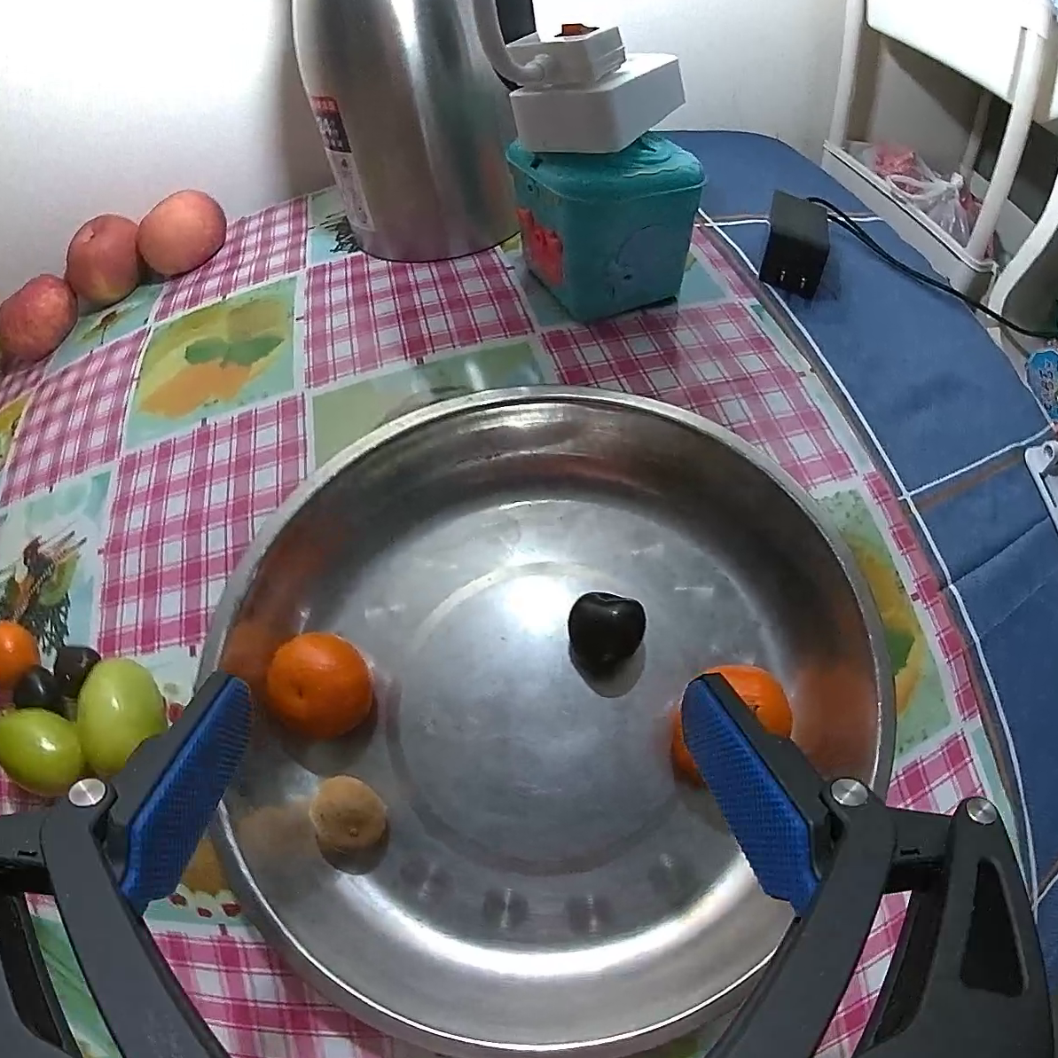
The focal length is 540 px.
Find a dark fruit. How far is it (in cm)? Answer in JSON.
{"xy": [606, 623], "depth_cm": 16.6}
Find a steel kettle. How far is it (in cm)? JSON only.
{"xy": [403, 90], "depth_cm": 21.2}
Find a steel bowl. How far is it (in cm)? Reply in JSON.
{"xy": [552, 903], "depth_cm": 14.5}
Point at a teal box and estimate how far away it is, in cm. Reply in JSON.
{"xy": [606, 223], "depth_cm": 20.3}
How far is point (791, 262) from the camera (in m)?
0.238
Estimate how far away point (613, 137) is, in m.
0.171
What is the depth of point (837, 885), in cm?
4.6
